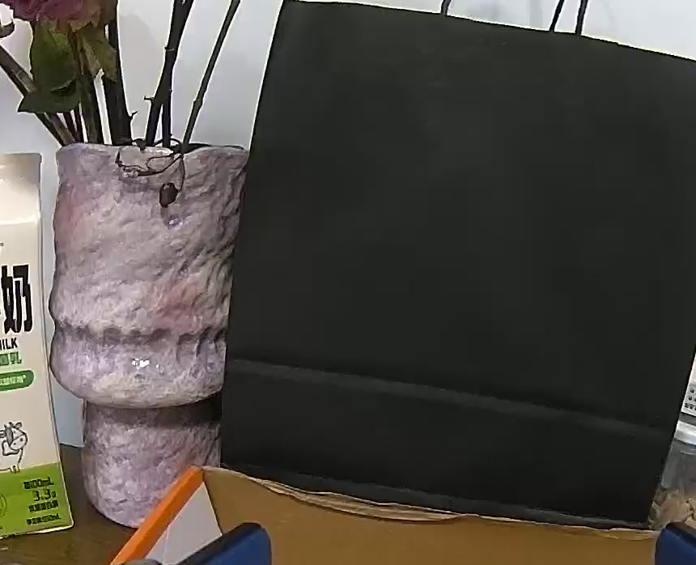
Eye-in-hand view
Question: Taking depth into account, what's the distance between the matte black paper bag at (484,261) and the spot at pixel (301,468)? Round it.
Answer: From the matte black paper bag at (484,261) to the spot at pixel (301,468) it is 6 in.

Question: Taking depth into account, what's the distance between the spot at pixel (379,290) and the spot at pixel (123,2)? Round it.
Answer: From the spot at pixel (379,290) to the spot at pixel (123,2) it is 13 in.

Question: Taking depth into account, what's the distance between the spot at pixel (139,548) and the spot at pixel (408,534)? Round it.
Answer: From the spot at pixel (139,548) to the spot at pixel (408,534) it is 6 in.

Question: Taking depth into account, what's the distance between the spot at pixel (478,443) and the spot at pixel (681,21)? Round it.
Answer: From the spot at pixel (478,443) to the spot at pixel (681,21) it is 13 in.

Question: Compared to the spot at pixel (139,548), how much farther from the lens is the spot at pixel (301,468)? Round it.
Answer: The depth offset of the spot at pixel (301,468) relative to the spot at pixel (139,548) is 4 in.

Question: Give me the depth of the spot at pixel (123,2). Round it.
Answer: The spot at pixel (123,2) is at a depth of 16 in.

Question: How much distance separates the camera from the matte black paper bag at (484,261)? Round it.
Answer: Seen from the camera, the matte black paper bag at (484,261) lies at a depth of 12 in.

